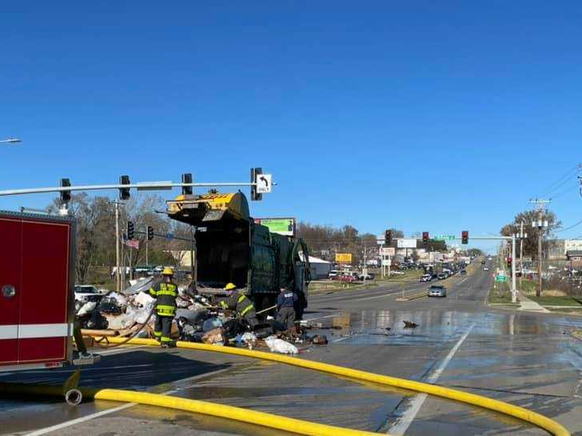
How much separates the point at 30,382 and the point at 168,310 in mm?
4378

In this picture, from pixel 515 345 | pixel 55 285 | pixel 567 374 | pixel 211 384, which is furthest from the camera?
pixel 515 345

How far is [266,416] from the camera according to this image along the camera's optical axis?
24.4ft

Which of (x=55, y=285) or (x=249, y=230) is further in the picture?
(x=249, y=230)

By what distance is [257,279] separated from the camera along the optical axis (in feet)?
64.7

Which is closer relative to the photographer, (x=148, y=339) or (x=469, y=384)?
(x=469, y=384)

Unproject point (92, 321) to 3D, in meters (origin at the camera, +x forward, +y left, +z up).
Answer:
(17.80, 5.50, -2.88)

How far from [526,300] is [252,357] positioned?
4834 cm

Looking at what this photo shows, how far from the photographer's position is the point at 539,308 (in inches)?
1767

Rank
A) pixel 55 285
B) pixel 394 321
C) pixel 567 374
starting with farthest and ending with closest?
pixel 394 321 → pixel 567 374 → pixel 55 285

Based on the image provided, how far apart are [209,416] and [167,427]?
0.74 metres

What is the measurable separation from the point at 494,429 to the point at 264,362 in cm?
583

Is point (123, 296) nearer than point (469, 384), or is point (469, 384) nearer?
point (469, 384)

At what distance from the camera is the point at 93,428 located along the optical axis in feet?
23.0

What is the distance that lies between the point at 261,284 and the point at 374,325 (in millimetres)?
6796

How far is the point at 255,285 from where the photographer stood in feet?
64.0

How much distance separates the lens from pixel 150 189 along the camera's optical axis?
28143 mm

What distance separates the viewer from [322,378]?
11.0 meters

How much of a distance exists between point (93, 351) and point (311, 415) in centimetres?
709

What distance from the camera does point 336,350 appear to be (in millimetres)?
15908

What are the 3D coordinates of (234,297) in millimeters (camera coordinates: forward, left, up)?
(17768, 1554, -2184)

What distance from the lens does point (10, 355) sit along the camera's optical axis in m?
7.48

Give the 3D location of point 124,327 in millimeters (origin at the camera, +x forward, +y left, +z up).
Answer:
(17273, 4488, -2960)
